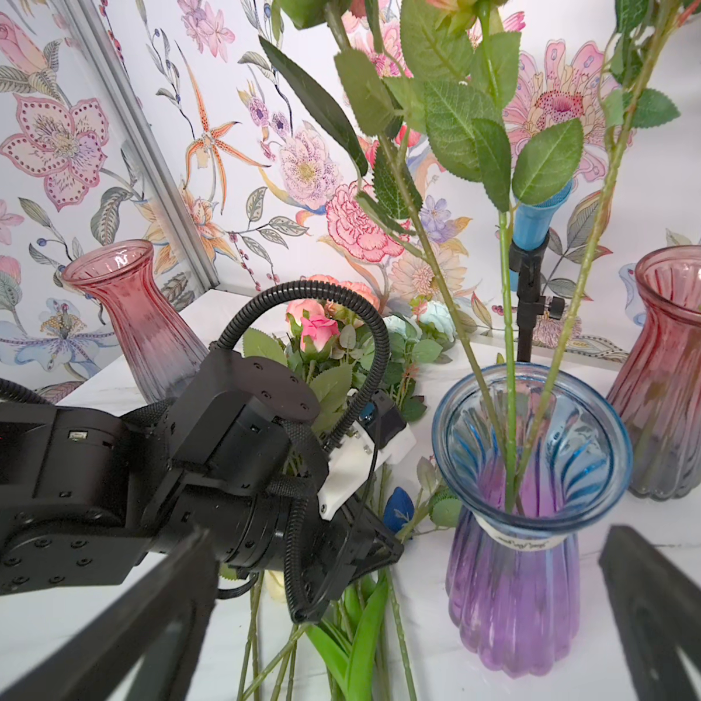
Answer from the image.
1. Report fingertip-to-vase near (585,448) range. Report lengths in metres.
Around 0.160 m
